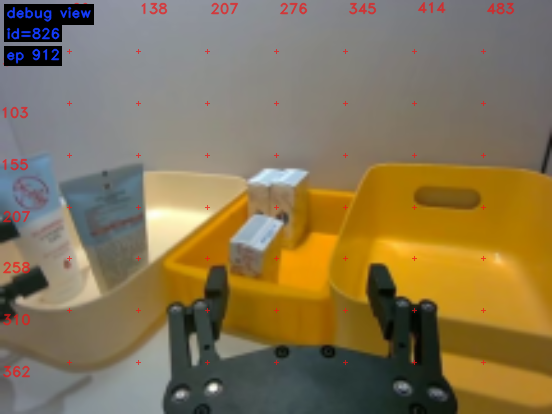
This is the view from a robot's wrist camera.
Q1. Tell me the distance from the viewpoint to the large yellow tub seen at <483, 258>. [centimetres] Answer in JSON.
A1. {"result_cm": 44.3}

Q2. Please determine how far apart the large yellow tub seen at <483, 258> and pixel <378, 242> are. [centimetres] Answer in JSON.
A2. {"result_cm": 13.5}

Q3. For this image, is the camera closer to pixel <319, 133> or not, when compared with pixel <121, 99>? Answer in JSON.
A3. {"result": true}

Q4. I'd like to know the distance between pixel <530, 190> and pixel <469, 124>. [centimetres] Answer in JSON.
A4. {"result_cm": 10.4}

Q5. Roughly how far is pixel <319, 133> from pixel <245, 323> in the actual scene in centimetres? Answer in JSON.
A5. {"result_cm": 28.0}

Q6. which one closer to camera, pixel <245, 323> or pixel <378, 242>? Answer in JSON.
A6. {"result": "pixel <245, 323>"}

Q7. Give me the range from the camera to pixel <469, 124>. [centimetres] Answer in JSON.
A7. {"result_cm": 40.8}

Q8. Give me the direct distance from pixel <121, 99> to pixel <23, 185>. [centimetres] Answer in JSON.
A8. {"result_cm": 28.0}

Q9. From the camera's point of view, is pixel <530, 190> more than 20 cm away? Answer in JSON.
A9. {"result": true}

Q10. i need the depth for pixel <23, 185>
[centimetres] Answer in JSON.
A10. {"result_cm": 36.9}

